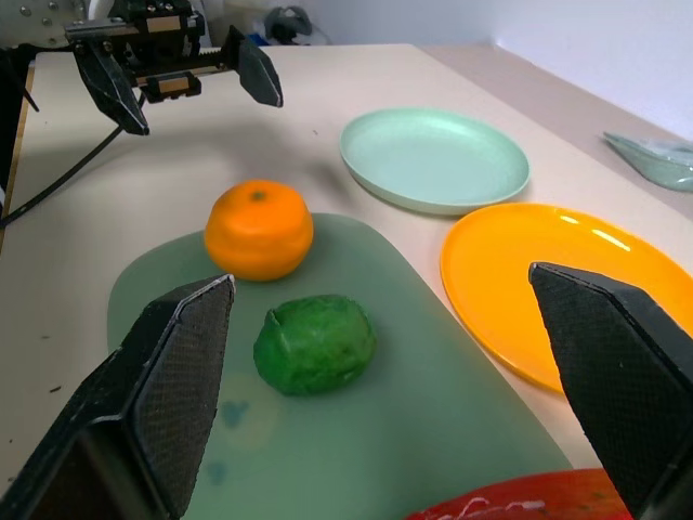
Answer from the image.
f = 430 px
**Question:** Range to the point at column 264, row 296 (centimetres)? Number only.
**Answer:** 29.0

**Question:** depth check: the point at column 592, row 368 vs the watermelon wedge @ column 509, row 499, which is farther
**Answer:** watermelon wedge @ column 509, row 499

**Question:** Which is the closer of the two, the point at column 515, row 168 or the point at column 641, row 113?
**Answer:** point at column 515, row 168

